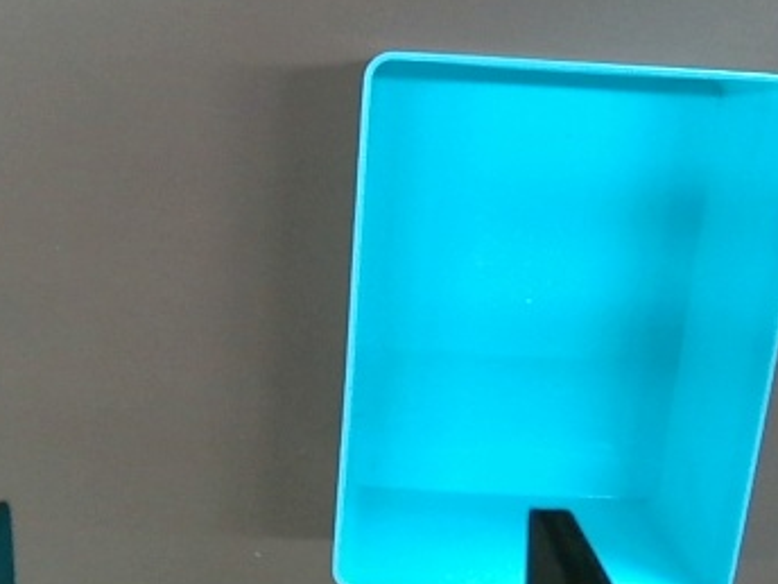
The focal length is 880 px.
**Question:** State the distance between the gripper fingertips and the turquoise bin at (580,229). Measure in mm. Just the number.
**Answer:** 443

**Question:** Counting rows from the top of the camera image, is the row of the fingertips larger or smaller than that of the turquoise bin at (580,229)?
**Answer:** larger

